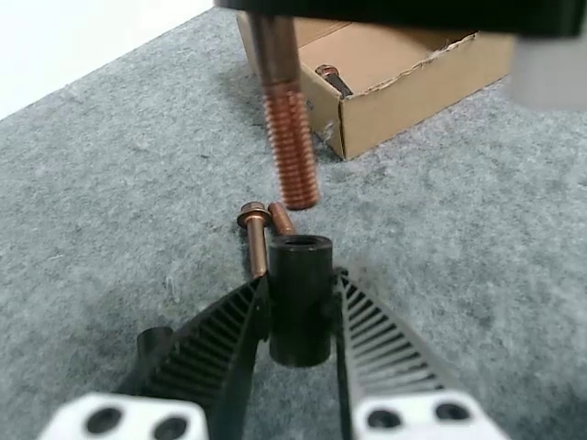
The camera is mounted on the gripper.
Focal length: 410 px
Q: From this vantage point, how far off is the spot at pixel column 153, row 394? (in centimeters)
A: around 8.2 cm
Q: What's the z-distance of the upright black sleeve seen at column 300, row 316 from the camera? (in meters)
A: around 0.126 m
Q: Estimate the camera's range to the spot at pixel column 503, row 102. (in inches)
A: around 11.0 in
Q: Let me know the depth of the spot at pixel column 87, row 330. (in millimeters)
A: around 225 mm
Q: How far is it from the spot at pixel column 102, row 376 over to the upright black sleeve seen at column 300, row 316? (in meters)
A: around 0.135 m
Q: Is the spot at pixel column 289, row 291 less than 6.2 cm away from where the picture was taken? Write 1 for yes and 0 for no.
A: 0
